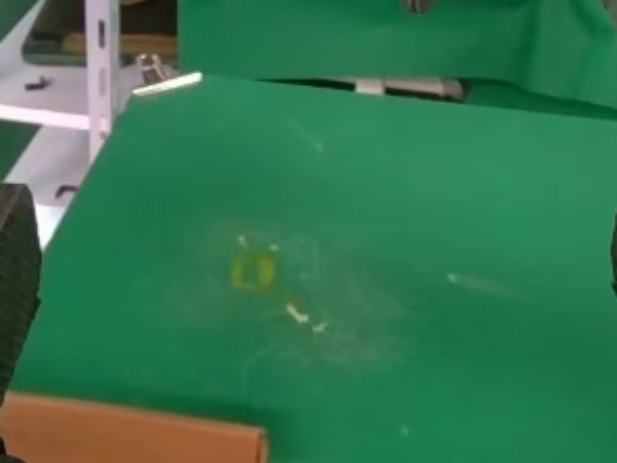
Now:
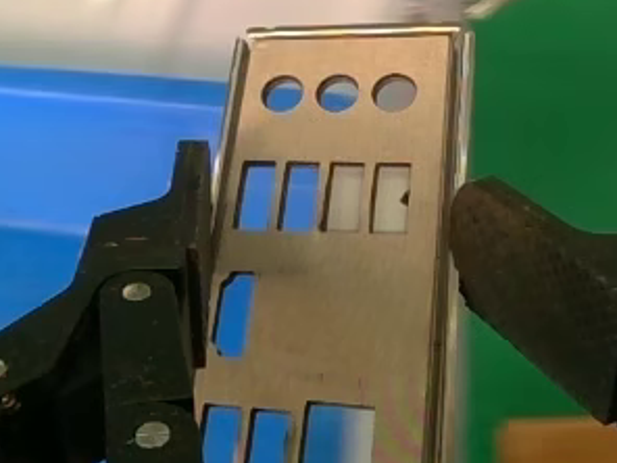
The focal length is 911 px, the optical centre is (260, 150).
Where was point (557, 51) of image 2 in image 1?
[189, 134]
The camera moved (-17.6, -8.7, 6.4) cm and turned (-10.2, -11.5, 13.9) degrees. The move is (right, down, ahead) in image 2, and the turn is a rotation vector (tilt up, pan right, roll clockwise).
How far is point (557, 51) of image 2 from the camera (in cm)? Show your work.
In image 1: (189, 134)
Lens distortion: small
Without the rotation = (189, 134) rotated by (10.2, 11.5, -13.9) degrees = (350, -34)
Parallax in x = 350 − 557 = -207 px
Pixels from centre = 350 − 260 = 90 px
Depth = (focal length × move right − pixels from centre × move ahead) / parallax = (911 × (-17.6) − 90 × 6.4) / (-207) = (-16033.6 − 576) / (-207) = -16609.6 / (-207) = 80.2 cm
